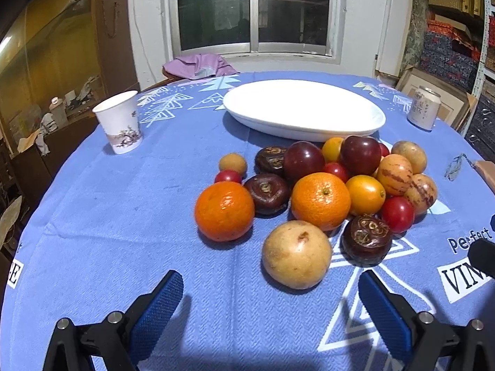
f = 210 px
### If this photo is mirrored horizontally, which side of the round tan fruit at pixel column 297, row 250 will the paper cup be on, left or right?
right

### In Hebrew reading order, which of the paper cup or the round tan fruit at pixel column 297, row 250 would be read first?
the round tan fruit

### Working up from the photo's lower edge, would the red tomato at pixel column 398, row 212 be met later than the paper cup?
no

